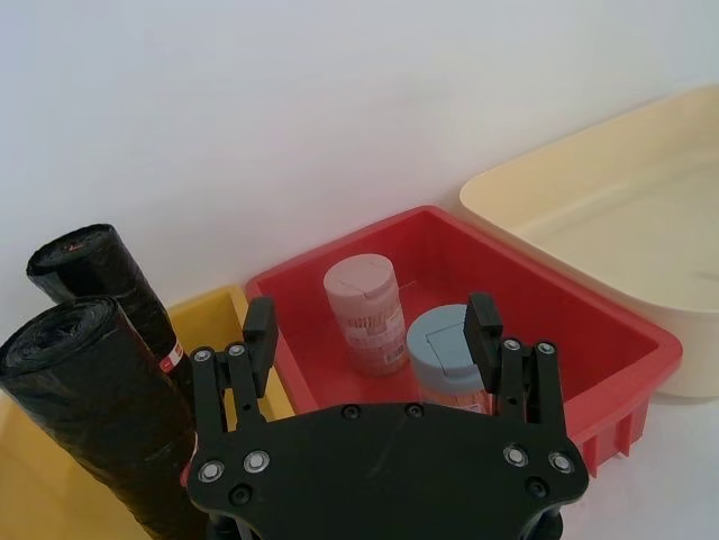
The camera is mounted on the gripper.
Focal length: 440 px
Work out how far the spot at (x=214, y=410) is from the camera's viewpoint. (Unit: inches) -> around 5.2 in
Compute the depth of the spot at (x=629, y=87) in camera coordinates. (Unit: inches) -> around 18.6 in
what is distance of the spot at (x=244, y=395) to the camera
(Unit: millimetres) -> around 139 mm
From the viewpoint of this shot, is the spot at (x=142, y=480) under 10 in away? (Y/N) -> Y
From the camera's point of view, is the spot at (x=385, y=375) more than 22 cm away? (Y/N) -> Y
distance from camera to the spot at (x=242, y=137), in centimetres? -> around 32.8 cm
